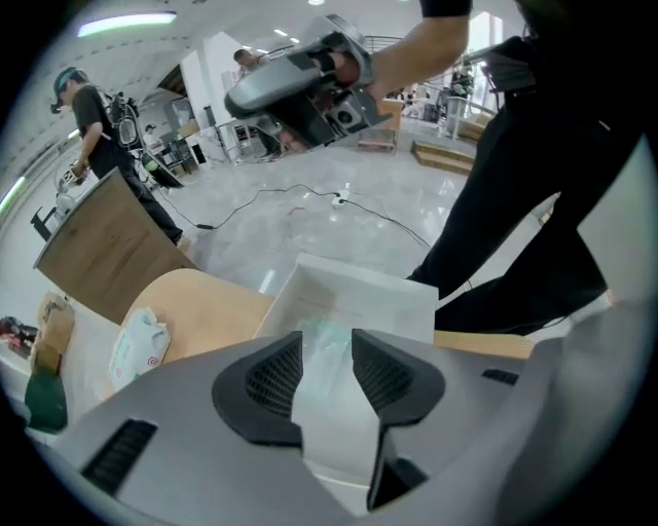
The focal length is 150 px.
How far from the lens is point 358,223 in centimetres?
104.3

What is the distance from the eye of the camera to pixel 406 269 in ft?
2.620

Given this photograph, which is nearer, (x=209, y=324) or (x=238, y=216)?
(x=209, y=324)

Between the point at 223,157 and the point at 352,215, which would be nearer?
the point at 352,215

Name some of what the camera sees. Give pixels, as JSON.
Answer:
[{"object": "container", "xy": [364, 293]}]

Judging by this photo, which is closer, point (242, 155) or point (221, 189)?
point (221, 189)

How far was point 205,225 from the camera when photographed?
3.466ft

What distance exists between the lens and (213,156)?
245.9cm

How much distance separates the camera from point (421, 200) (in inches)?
46.26

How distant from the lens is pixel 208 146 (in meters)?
2.256

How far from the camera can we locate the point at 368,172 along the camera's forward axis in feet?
5.109

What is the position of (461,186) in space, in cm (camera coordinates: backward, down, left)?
(-135.1, -82.2, -156.6)

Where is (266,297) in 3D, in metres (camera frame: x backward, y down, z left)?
(-0.244, 0.067, 0.098)

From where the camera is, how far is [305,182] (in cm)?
148.8

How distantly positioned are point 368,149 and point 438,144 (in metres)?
1.185

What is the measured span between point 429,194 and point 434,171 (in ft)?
2.495

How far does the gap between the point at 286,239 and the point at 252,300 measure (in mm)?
799

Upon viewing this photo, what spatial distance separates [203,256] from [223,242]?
190 mm
